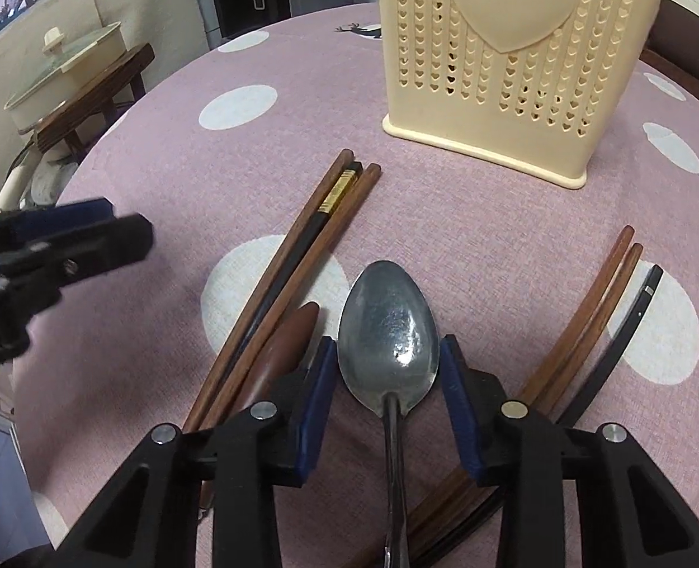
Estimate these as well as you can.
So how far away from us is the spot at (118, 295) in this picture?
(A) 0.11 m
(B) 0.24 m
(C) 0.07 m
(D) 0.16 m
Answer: D
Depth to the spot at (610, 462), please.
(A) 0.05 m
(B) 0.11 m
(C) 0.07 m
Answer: A
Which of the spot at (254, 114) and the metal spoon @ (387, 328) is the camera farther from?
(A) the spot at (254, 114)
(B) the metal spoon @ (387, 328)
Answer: A
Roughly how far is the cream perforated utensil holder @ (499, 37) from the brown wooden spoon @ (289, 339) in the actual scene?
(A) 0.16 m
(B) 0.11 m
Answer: A
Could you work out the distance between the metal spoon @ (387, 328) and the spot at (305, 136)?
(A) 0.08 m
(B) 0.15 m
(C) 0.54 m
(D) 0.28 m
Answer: B
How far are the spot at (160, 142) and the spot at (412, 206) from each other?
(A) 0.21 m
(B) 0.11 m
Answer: A
